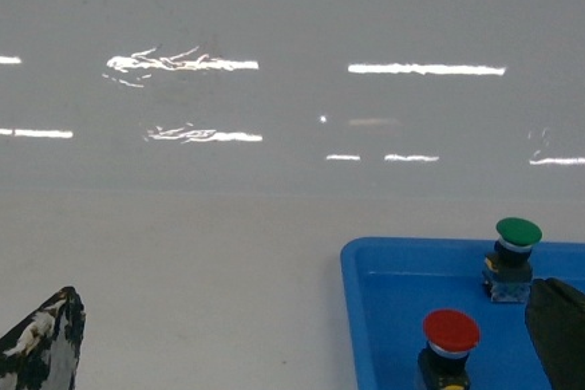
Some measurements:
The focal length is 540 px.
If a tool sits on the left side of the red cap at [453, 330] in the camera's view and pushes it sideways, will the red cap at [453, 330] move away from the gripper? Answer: Yes.
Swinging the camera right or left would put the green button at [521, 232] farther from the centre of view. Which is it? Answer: Left.
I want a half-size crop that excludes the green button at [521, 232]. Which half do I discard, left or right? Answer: Right.
